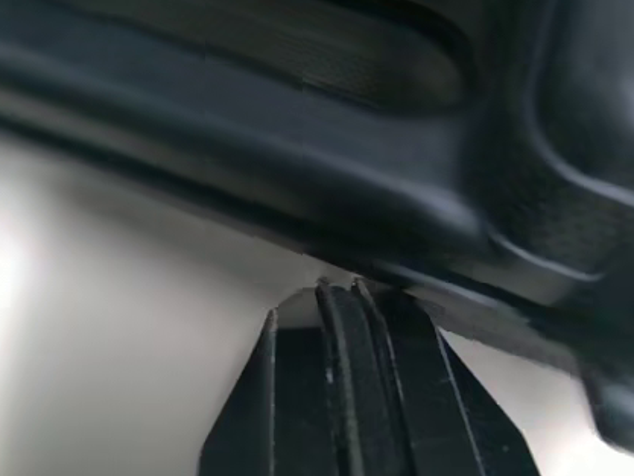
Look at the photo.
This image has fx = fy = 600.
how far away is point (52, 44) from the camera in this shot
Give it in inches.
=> That's 2.5 inches.
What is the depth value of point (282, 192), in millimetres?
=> 65 millimetres.
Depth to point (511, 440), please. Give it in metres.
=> Estimated at 0.064 metres.
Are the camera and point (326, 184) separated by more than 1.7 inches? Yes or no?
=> yes
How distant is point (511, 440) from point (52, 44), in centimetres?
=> Straight line: 6.5 centimetres.
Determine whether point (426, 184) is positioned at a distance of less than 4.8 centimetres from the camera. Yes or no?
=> no
